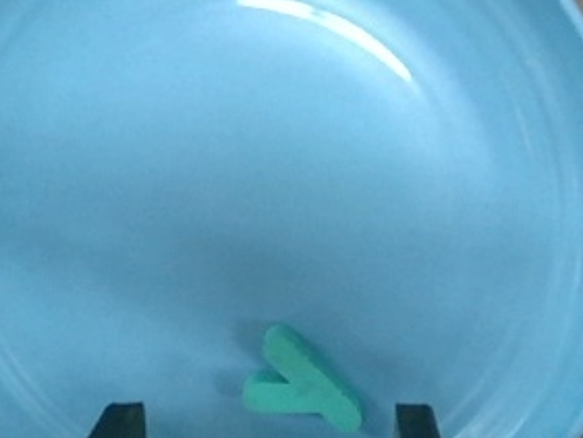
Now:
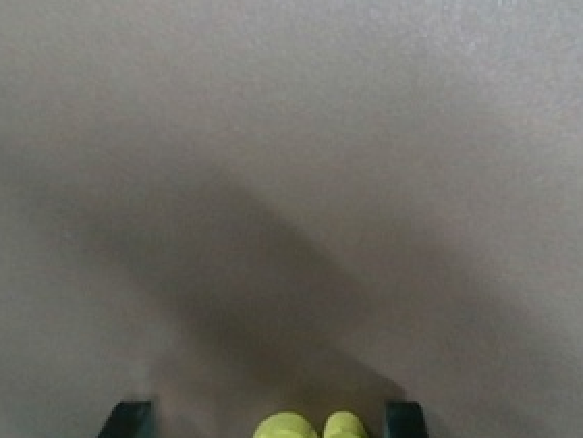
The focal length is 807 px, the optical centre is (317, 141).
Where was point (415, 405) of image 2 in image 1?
on the gripper
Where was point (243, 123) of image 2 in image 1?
out of view
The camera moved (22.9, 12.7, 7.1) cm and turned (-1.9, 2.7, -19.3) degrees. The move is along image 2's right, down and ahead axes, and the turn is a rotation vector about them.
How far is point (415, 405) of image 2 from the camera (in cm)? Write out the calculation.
Match in image 1: it moves with the camera, so can't triangulate
Estimated depth: about 15.3 cm
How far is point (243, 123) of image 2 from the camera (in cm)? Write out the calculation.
Match in image 1: out of view, so can't triangulate
Estimated depth: about 15.2 cm
